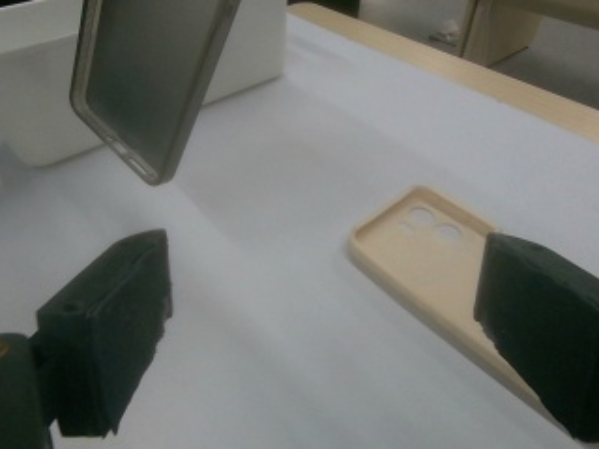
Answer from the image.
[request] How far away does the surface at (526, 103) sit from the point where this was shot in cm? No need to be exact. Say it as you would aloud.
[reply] forty-three centimetres
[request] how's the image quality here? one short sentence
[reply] The image is a bit soft and grainy, but the main objects are easy to make out.
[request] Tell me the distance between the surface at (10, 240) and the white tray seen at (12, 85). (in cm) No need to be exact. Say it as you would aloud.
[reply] eleven centimetres
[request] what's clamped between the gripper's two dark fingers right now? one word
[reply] Nothing
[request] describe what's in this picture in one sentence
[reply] Two dark gripper fingers are spread over a white surface with a beige phone case lying on it, while a grey phone case and a white container are at the upper left.
